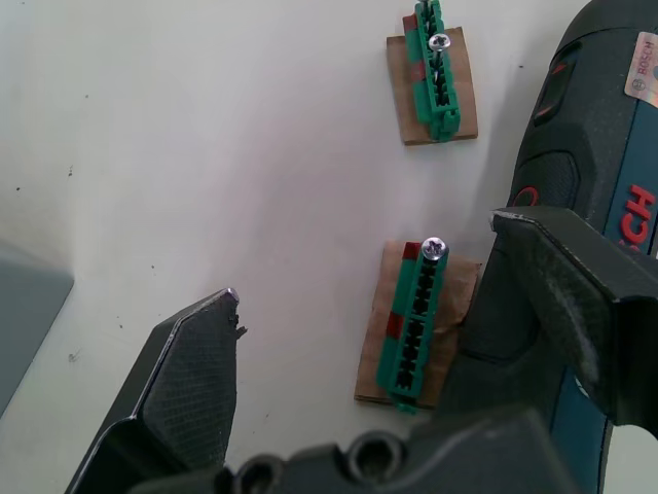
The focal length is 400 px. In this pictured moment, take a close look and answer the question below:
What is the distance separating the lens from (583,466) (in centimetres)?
8.2

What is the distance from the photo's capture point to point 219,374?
0.09 meters

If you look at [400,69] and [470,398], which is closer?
[470,398]

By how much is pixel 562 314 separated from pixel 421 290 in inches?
1.73

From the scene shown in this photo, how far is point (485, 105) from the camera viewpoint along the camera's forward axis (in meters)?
0.14

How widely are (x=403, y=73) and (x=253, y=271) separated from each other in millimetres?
86

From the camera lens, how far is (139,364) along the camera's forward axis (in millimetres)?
71

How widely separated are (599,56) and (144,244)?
147mm

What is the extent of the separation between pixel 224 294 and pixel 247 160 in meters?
0.06

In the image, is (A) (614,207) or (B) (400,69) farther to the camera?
(B) (400,69)

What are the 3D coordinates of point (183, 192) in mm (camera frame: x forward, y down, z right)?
(137, -18, -49)

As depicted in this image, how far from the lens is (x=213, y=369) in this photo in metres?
0.08

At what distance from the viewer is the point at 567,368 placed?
0.09 meters

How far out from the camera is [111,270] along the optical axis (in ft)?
0.43

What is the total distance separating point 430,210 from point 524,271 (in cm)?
5.2

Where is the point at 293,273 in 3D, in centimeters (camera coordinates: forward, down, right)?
(13.0, 0.9, -1.1)

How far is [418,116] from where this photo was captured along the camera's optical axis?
0.431ft

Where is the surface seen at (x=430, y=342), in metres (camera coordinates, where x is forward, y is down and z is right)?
(0.115, 0.028, 0.029)

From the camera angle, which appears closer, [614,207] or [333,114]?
[614,207]

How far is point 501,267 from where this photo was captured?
102 millimetres

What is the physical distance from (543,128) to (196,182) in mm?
110
